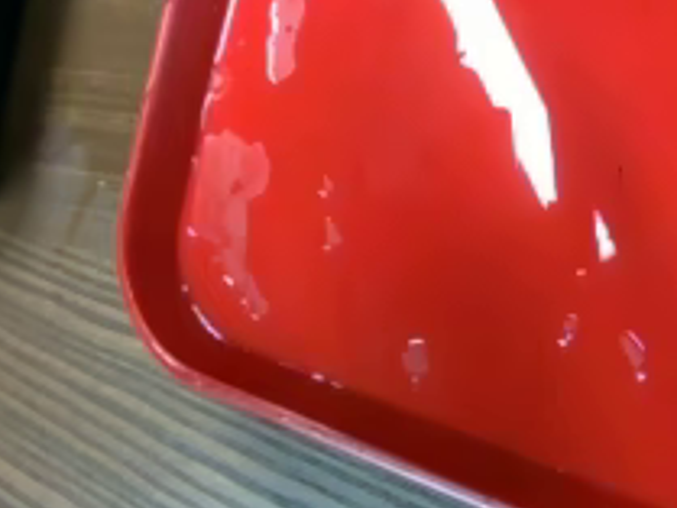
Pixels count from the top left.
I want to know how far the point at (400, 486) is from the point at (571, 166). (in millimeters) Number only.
104
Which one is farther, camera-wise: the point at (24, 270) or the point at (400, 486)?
point at (24, 270)
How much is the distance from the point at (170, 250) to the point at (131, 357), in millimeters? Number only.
43
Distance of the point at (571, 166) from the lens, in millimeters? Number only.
273
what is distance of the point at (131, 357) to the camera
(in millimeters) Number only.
367
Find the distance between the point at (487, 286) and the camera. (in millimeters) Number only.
285
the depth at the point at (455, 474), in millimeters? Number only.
275
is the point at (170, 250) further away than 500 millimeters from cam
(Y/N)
N.
